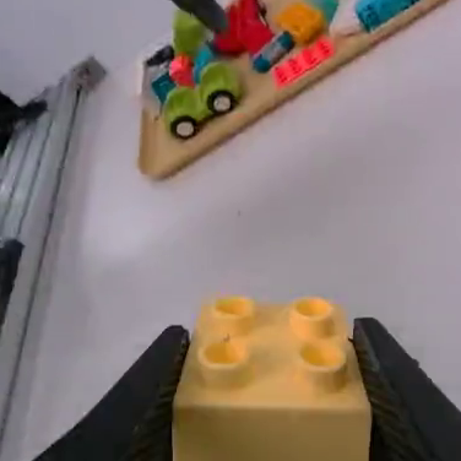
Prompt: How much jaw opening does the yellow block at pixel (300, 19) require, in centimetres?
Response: roughly 3.7 centimetres

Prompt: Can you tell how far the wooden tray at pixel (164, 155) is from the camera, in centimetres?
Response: About 51.9 centimetres.

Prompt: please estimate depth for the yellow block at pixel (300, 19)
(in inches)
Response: About 19.6 inches from the camera.

